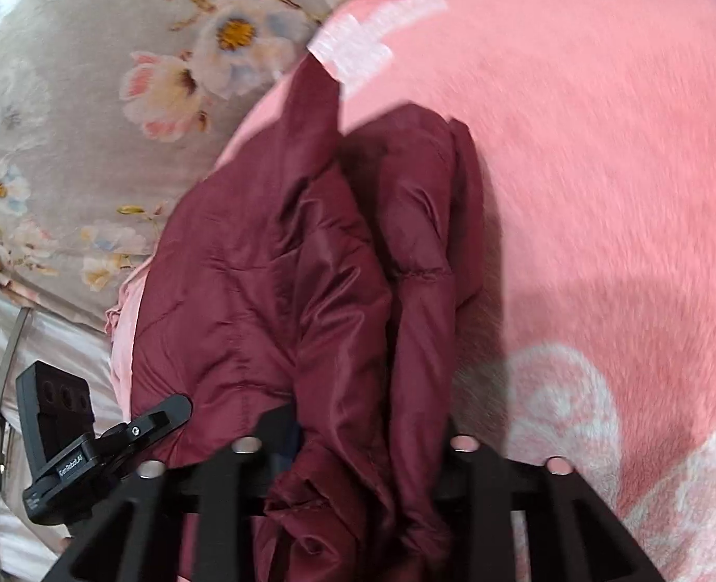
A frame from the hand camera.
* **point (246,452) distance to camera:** 72 millimetres
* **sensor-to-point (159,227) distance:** 694 millimetres
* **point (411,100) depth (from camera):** 234 millimetres
